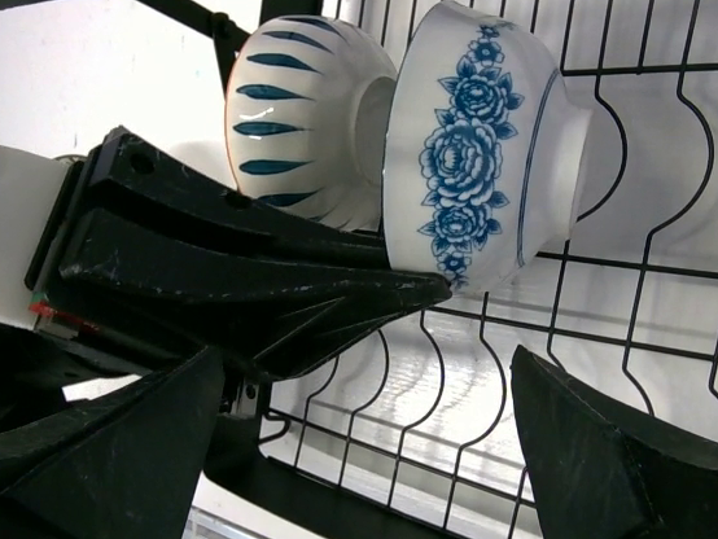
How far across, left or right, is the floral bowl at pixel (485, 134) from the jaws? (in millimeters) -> Just about 40 millimeters to the right.
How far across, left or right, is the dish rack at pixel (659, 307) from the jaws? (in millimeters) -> Just about 137 millimeters to the right.
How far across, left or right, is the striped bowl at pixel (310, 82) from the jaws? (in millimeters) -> Just about 28 millimeters to the left.
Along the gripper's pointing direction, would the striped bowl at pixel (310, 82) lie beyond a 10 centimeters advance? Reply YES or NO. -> YES.
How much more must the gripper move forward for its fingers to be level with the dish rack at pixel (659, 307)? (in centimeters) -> 7.2 centimeters forward.
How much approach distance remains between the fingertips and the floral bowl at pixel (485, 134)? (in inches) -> About 2.8 inches, forward only.
